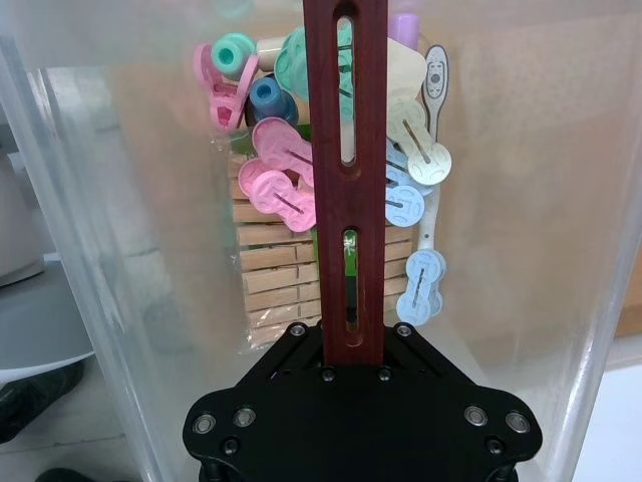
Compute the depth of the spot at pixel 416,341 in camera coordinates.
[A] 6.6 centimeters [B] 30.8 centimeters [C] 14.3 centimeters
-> [C] 14.3 centimeters
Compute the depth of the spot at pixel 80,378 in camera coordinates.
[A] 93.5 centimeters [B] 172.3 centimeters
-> [A] 93.5 centimeters
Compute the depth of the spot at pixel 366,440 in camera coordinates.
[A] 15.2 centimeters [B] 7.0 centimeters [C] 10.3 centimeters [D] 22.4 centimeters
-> [C] 10.3 centimeters
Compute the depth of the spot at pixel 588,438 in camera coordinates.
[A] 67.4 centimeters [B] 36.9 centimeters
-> [B] 36.9 centimeters
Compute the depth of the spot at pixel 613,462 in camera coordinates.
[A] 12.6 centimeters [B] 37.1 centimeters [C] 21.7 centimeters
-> [B] 37.1 centimeters
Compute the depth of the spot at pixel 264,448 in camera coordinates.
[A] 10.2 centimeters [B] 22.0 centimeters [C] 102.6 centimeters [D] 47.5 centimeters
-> [A] 10.2 centimeters
